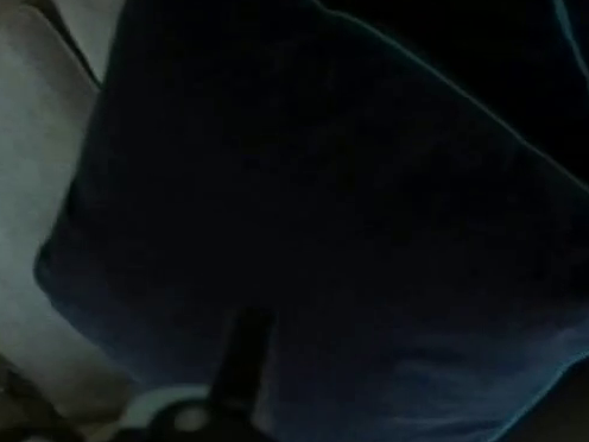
**Question:** Estimate depth: the point at (x=55, y=257). Answer in cm.
**Answer:** Approximately 73.7 cm.

**Question:** What's nearer the camera in this picture, the point at (x=355, y=160) or the point at (x=555, y=433)?
**Answer:** It's the point at (x=355, y=160).

**Question:** The point at (x=46, y=326) vs the point at (x=435, y=380): how much deeper into the scene is the first, in cm?
**Answer:** The point at (x=46, y=326) is farther by 74.1 cm.

**Question:** Give the depth of the point at (x=156, y=155) relative to the camera. Answer in cm.
**Answer:** Depth: 61.9 cm.

**Question:** Estimate how far from the lens the point at (x=166, y=207) is. Answer in cm.
**Answer:** Around 62.9 cm.

